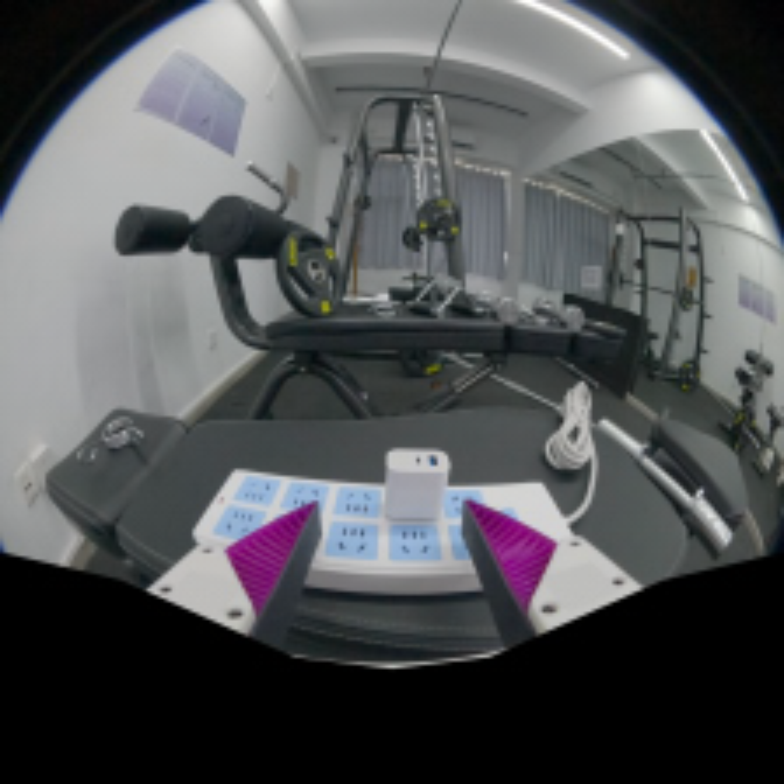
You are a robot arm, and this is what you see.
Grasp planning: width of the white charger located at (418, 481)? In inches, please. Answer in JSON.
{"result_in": 1.7}
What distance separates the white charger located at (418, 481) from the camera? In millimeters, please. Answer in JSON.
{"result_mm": 207}
